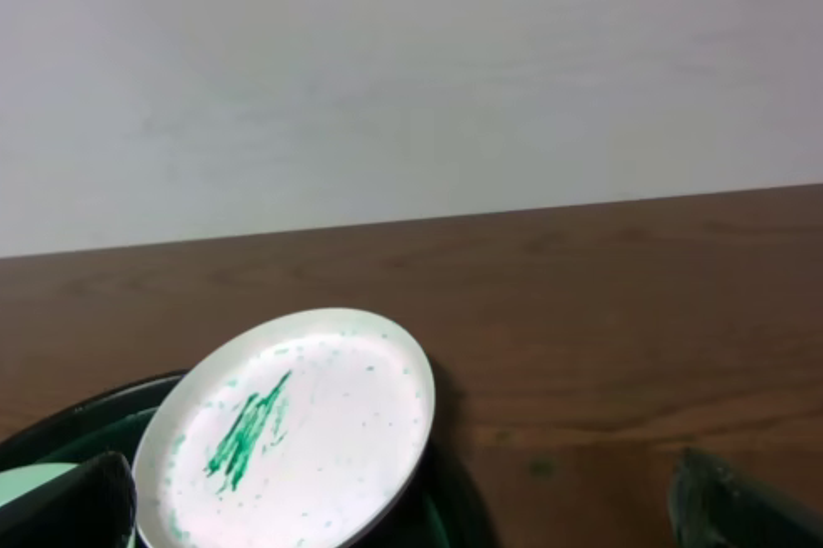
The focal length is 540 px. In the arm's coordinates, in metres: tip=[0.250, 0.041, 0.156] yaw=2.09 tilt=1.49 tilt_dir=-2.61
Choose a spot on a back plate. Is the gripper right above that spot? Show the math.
Back plate: pixel (287, 438)
Going straight down, the gripper lands: below the image
Offset right in the image: about -0.090 m
Offset up in the image: about 0.173 m
Image right, in the arm's axes = (cos(yaw), sin(yaw)) = (cos(2.09), sin(2.09)) = (-0.496, 0.868)
Image up, in the arm's axes = (-sin(yaw), cos(yaw)) = (-0.868, -0.496)
Move = offset right * image right + offset up * image up = -0.090 * (-0.496, 0.868) + 0.173 * (-0.868, -0.496) = (-0.106, -0.164) m
Goal = tip + move = (0.250, 0.041) + (-0.106, -0.164) = (0.144, -0.123) m
Distance to move = sqrt((-0.106)^2 + (-0.164)^2) = 0.195 m
Lined up (within 0.02 m)? 0.195 >= 0.02, so no
